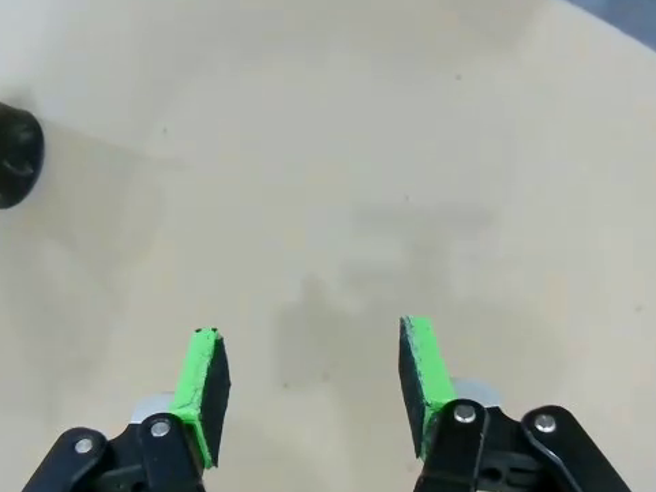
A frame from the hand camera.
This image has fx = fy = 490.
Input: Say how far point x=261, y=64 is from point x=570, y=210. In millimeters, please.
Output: ~226 millimeters
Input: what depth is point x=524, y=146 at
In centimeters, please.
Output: Close to 29.8 centimeters.
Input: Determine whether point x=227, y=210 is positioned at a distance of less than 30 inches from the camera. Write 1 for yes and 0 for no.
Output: 1
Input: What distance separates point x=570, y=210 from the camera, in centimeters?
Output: 29.4 centimeters or so.
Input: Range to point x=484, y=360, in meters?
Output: I'd estimate 0.295 meters.
